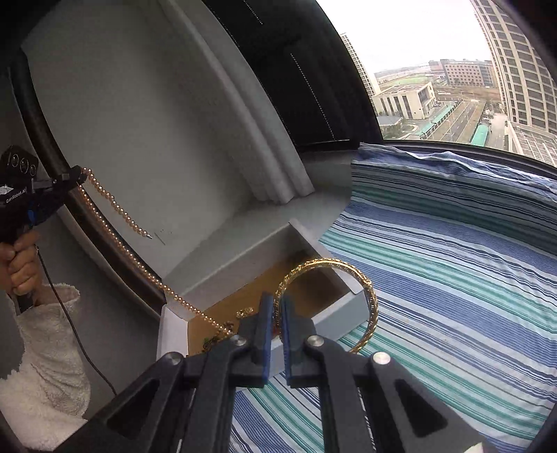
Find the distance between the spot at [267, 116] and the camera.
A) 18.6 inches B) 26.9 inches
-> B) 26.9 inches
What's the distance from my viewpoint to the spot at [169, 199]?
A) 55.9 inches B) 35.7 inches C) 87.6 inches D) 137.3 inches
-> B) 35.7 inches
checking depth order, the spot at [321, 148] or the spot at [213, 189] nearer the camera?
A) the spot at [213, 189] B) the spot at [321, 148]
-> B) the spot at [321, 148]
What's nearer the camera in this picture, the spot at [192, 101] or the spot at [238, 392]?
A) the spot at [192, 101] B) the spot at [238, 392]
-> B) the spot at [238, 392]
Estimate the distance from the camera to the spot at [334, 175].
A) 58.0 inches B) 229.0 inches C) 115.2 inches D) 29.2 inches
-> D) 29.2 inches
